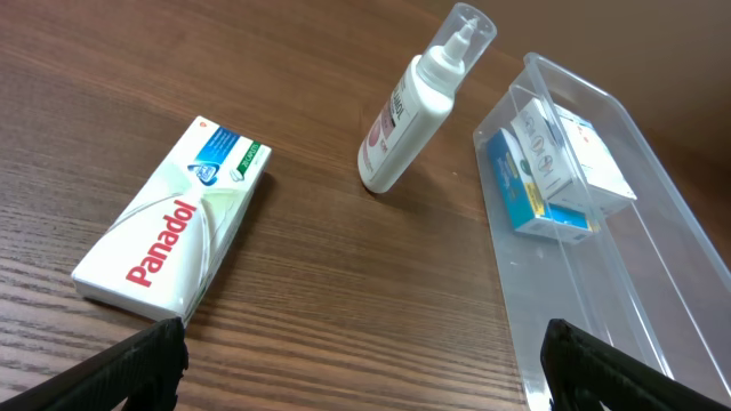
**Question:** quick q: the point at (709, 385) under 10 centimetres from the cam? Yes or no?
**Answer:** No.

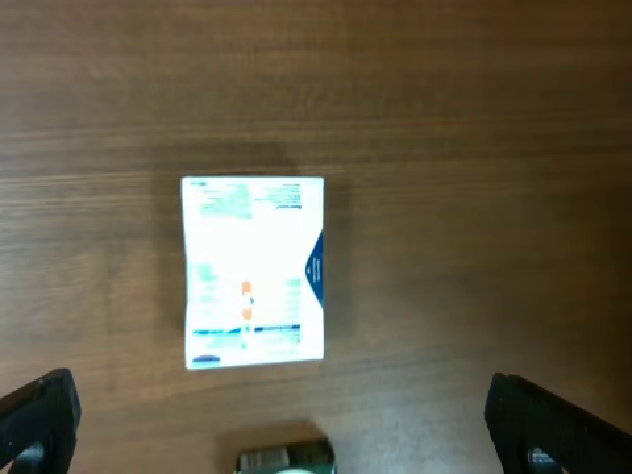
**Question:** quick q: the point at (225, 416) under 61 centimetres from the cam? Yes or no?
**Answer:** Yes.

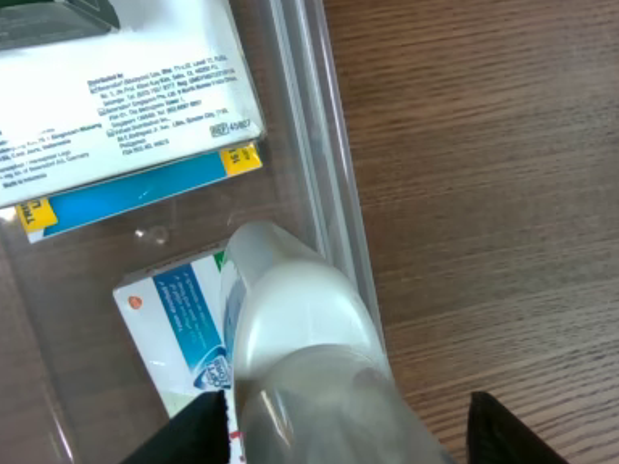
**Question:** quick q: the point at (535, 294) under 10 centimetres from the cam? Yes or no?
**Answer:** No.

